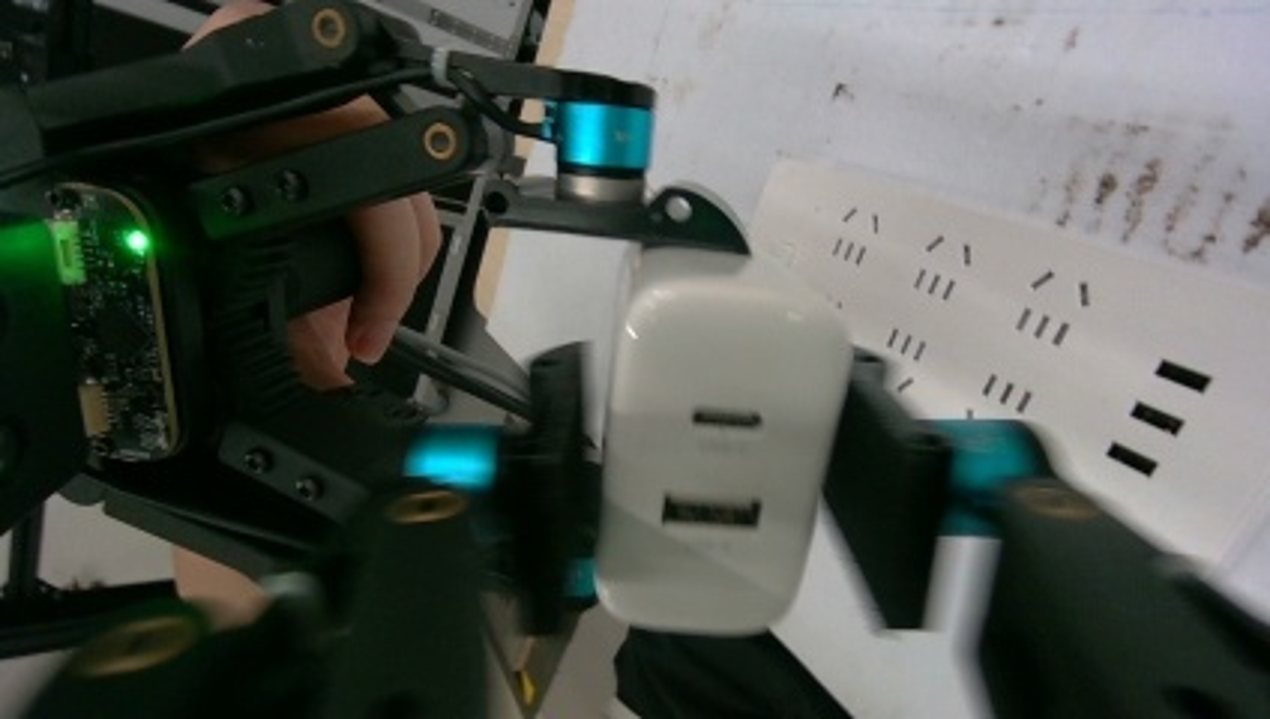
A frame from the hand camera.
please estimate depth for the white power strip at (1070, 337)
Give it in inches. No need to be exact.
Depth: 8 in.
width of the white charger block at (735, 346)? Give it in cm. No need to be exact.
Something like 3 cm.
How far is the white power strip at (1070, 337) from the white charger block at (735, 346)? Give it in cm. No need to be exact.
Straight line: 18 cm.
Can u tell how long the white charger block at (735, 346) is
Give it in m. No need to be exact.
About 0.05 m, I think.
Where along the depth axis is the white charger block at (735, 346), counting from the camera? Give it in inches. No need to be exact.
Maybe 3 in.
